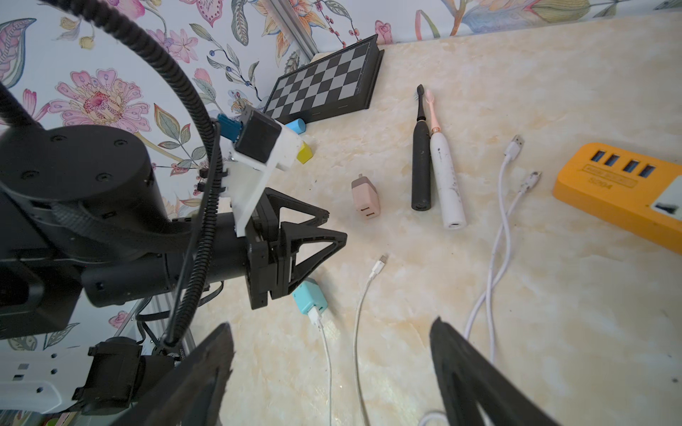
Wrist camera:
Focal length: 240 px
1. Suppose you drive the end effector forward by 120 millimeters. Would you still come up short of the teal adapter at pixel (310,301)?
yep
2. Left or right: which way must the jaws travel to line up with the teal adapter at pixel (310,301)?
left
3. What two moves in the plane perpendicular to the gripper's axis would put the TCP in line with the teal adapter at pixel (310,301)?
left 32 millimeters and down 160 millimeters
